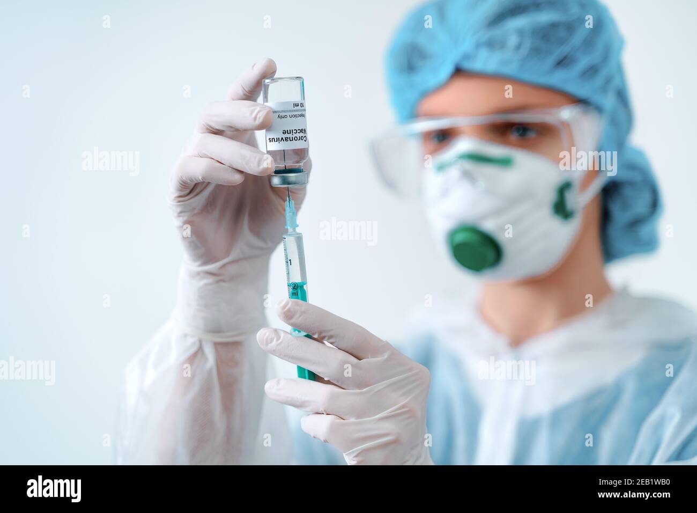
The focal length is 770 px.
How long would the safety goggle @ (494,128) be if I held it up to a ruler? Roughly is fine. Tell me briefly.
Maybe 161 mm.

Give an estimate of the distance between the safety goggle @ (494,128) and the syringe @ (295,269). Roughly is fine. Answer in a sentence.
I'd say 218 mm.

